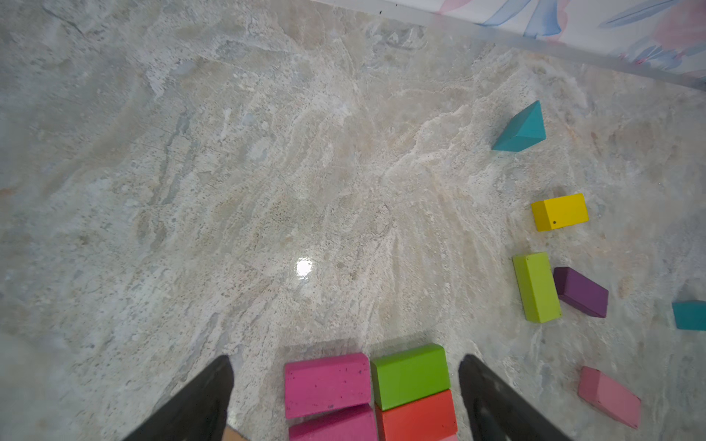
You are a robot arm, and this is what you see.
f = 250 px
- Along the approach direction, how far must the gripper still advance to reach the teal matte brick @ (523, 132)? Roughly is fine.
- About 19 cm along the axis.
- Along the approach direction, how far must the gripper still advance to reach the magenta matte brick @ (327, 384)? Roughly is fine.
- About 4 cm along the axis.
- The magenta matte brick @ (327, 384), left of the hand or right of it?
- Should be left.
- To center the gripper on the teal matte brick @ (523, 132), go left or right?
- Right, I think.
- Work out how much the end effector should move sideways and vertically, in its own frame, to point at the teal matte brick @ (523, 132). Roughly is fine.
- Move 17 cm to the right and 5 cm up.
